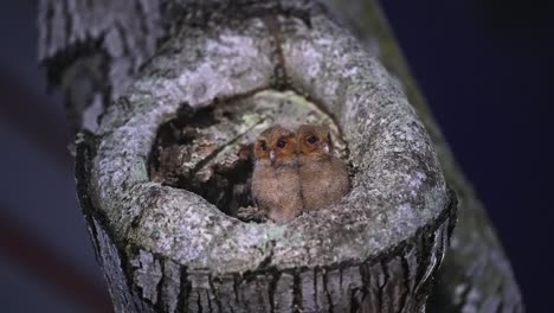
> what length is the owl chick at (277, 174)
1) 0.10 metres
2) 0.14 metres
2
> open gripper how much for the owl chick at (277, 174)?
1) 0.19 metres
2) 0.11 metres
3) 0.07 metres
3
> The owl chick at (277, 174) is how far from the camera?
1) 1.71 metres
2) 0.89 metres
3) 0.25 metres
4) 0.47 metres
1
